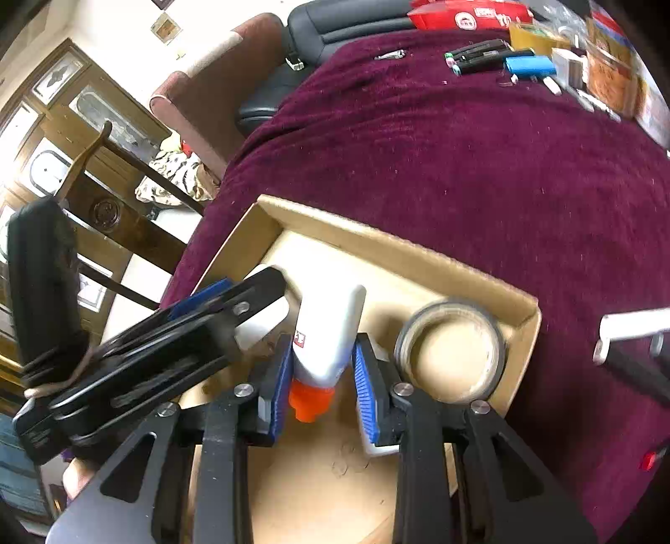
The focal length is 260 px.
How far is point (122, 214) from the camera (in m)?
0.580
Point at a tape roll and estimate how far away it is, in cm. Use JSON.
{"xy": [450, 350], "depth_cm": 12.3}
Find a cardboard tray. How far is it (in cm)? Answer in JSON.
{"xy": [315, 488], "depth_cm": 11.8}
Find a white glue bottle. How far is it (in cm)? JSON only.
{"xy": [329, 316], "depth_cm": 10.2}
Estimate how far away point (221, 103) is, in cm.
95.3
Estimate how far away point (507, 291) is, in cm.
9.2
